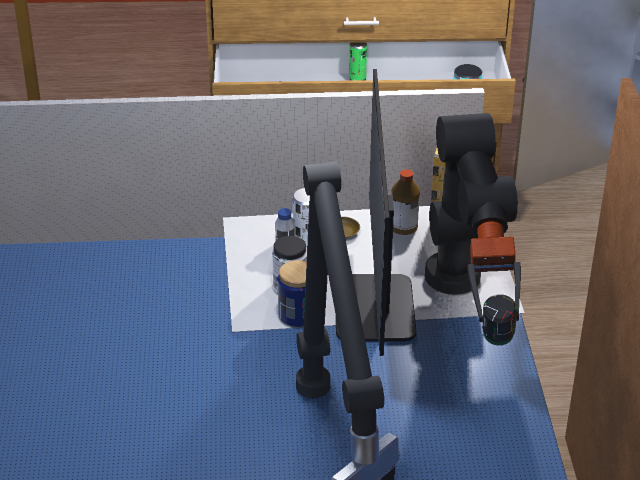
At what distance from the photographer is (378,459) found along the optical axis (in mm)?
2264

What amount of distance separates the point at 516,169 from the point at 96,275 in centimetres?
188.0

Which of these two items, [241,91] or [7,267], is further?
[241,91]

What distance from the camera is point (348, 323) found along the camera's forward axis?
221.8 centimetres

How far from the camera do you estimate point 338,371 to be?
2.784m

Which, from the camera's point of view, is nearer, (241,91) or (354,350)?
(354,350)

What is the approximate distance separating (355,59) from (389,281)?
1363 millimetres

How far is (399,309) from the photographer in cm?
292.6

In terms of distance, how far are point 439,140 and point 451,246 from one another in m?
0.258

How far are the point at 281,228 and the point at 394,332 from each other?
386 millimetres

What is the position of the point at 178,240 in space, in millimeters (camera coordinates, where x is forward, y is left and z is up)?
(3139, 326, -1)

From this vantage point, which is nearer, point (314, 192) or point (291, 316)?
point (314, 192)

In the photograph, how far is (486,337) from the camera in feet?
8.704

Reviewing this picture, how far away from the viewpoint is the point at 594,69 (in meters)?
4.414

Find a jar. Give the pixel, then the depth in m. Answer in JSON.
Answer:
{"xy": [292, 293], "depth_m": 2.833}

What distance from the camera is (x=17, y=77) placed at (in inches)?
202.62

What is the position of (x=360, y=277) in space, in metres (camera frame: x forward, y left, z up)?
(3.014, -0.090, -0.083)

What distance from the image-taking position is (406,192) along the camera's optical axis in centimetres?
309.5
